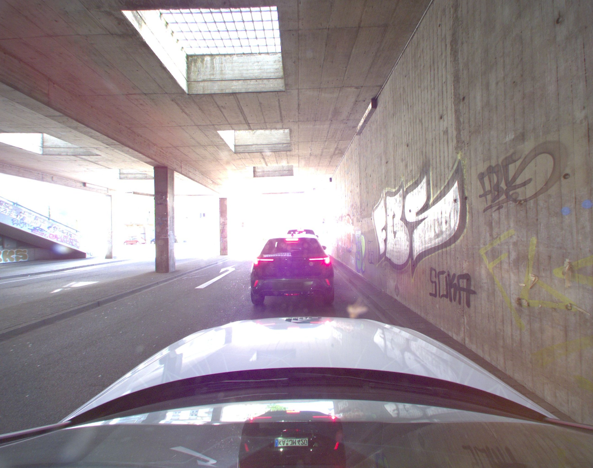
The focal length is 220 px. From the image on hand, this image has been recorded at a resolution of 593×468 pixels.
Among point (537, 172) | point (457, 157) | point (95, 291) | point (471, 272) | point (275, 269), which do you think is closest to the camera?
point (537, 172)

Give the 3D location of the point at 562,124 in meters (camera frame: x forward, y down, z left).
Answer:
(1.73, -0.83, -2.03)

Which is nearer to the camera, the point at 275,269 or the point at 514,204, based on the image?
the point at 514,204

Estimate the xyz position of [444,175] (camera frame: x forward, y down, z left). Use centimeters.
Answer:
(311, -80, -201)

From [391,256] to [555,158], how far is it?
11.2 feet

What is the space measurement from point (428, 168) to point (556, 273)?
2.15 m

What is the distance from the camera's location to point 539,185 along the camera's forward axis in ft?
6.19

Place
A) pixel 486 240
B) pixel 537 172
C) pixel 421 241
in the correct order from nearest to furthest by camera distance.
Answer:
pixel 537 172 → pixel 486 240 → pixel 421 241

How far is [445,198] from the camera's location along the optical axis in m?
3.11

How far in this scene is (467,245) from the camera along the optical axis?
8.90ft

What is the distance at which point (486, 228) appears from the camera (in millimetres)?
2444

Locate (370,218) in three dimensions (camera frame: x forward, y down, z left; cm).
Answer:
(643, -40, -201)

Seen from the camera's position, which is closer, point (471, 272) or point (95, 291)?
point (471, 272)

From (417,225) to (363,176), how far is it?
3583 mm

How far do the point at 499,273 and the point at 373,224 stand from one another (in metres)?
3.86

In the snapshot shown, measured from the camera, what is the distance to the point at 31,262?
13266 millimetres

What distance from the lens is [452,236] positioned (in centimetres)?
298

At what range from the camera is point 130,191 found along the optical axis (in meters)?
16.5

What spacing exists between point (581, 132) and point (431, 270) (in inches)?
88.9

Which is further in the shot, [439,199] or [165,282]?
[165,282]

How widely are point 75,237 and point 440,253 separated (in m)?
20.6

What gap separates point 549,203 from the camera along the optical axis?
1821 millimetres

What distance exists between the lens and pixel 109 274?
9.16 metres
